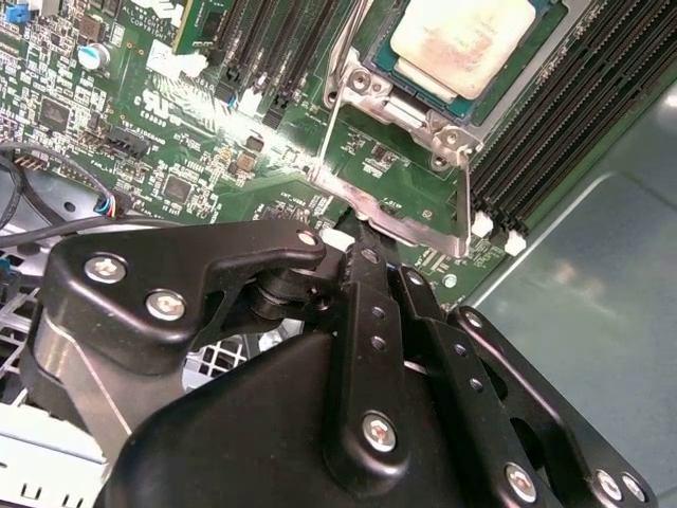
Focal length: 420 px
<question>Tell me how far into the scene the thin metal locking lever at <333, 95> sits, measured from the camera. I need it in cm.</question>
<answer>Roughly 17.7 cm</answer>
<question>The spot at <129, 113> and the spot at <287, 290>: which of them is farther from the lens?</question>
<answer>The spot at <129, 113></answer>
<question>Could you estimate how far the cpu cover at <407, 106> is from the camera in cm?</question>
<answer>Roughly 17.4 cm</answer>
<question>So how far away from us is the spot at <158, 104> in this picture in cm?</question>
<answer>Roughly 17.8 cm</answer>
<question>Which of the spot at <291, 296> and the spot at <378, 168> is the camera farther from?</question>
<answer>The spot at <378, 168></answer>
